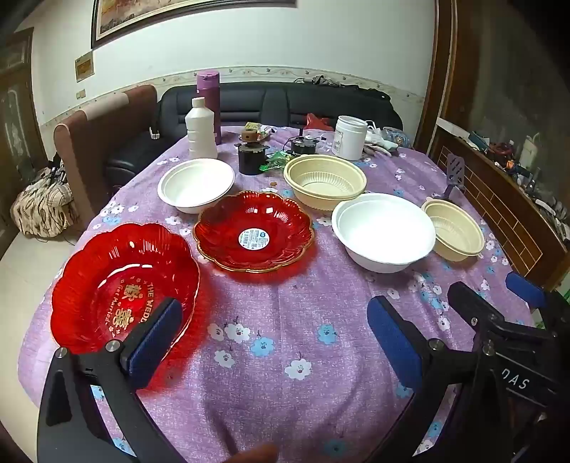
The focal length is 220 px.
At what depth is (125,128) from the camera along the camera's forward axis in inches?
45.97

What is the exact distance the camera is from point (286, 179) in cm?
35.2

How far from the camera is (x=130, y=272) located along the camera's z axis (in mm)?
247

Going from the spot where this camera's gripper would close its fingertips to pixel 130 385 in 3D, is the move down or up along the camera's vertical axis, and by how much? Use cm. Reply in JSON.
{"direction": "down", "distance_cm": 1.8}

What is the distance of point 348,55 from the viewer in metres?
1.223

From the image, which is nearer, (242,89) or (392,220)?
(392,220)

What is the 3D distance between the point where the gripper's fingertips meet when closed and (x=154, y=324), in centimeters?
7.3

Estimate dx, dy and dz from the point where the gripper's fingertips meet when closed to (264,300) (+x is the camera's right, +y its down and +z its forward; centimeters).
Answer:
(-1.1, 4.1, 11.4)

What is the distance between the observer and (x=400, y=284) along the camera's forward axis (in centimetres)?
26.6

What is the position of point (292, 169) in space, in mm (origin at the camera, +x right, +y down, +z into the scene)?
(32, -117, 389)

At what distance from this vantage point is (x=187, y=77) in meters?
1.373

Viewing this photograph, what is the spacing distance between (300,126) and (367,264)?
1387mm

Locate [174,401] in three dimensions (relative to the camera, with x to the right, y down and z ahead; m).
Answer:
(-0.092, 0.155, 0.143)

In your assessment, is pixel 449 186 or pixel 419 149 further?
pixel 419 149

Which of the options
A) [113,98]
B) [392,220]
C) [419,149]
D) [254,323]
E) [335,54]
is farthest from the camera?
[419,149]

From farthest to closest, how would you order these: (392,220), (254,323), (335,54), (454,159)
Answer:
(335,54), (454,159), (392,220), (254,323)

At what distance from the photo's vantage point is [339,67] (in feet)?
4.265

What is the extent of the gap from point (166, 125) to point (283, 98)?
0.879 metres

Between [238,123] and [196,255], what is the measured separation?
1.385 metres

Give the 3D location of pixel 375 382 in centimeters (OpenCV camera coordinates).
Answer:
(10.4, 15.4, 17.0)

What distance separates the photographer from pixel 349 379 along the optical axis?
0.176 m

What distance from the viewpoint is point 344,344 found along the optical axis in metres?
0.205

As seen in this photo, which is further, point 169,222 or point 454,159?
point 454,159

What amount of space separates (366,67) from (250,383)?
1.979m

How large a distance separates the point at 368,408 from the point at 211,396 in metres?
0.152

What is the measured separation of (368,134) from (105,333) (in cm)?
79.0

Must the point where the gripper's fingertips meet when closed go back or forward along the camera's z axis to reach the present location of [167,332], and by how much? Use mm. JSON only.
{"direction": "back", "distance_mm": 43}
